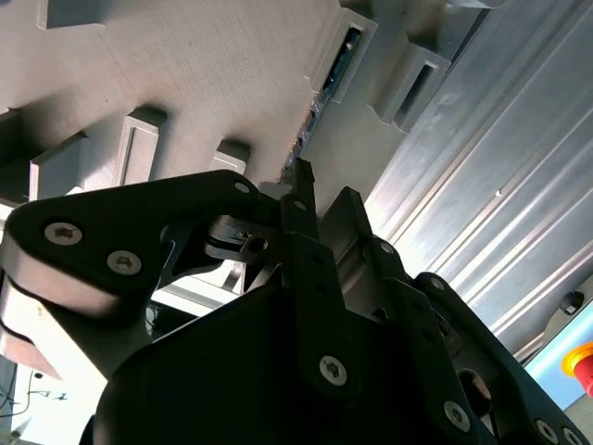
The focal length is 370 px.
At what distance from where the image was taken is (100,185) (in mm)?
217

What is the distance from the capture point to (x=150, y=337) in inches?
2.95

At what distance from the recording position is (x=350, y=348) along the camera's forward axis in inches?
2.89

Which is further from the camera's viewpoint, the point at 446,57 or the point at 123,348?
the point at 446,57

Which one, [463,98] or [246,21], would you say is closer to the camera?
[246,21]

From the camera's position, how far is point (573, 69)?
0.182m

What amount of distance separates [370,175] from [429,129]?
0.040 metres

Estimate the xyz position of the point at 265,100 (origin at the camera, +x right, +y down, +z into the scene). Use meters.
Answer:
(-0.015, -0.061, 0.188)

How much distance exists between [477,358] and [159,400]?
8.4 centimetres

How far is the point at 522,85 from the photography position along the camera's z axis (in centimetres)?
18.6

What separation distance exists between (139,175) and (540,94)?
8.55 inches

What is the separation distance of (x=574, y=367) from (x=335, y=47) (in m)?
0.248

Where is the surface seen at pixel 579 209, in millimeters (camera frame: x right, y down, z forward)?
(175, -6, 223)

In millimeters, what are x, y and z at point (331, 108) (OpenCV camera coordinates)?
(19, -58, 189)

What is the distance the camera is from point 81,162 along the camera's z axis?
0.206m

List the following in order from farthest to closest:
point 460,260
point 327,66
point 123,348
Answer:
point 460,260
point 327,66
point 123,348

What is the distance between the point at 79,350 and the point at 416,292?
81 mm

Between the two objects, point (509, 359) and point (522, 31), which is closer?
point (509, 359)

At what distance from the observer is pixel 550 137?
200mm

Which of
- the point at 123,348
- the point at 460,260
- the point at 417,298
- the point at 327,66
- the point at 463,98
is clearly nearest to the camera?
the point at 123,348

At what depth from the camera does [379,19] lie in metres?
0.167

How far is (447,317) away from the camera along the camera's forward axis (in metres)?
0.111

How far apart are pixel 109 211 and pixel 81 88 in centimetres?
13.9
